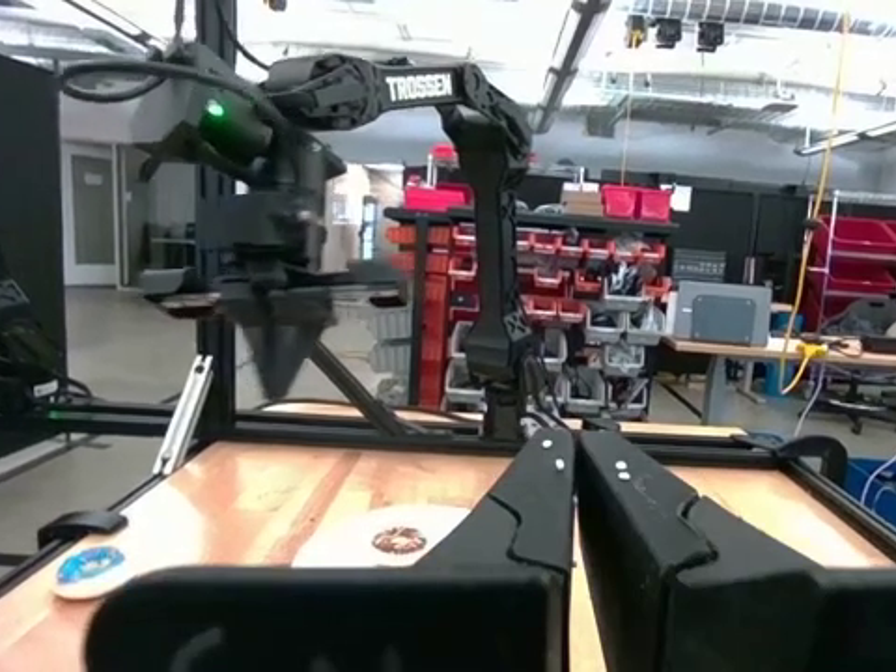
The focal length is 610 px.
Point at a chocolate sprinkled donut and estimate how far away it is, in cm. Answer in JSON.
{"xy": [402, 540], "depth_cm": 49.5}
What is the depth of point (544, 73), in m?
4.591
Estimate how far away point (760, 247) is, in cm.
396.2
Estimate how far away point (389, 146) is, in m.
4.580
